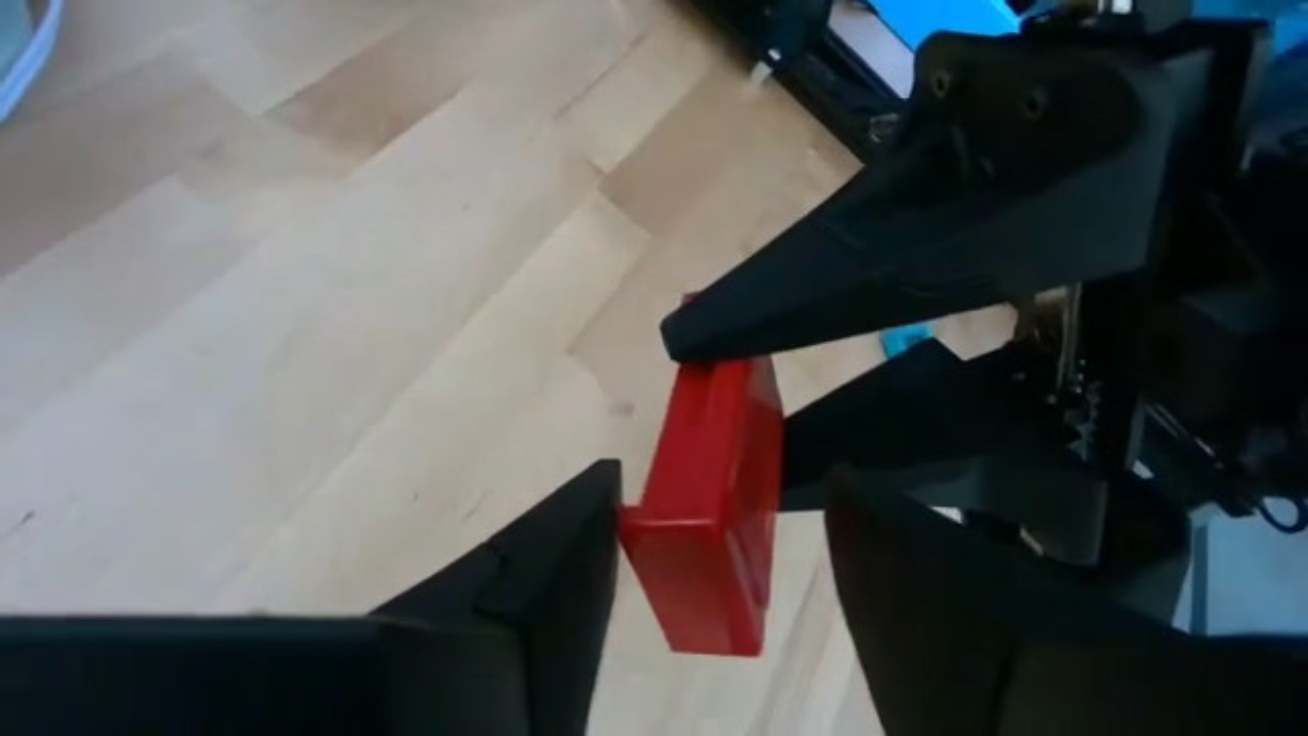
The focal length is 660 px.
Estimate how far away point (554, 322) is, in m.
0.36
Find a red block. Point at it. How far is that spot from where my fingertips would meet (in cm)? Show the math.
Where the fingertips would meet: pixel (721, 490), depth ≈ 11.0 cm
Red block: pixel (697, 532), depth ≈ 9.5 cm
Ahead = object depth - fingertip depth = 9.5 - 11.0 = -1.5 cm
Right of the fingertips ≈ -0.5 cm
Down from the fingertips ≈ 0.4 cm
Straight-line distance = sqrt(ahead^2 + right^2 + down^2) = sqrt((-1.5)^2 + (-0.5)^2 + 0.4^2) = 1.6 cm
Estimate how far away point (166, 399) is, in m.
0.26
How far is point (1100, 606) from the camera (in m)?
0.06
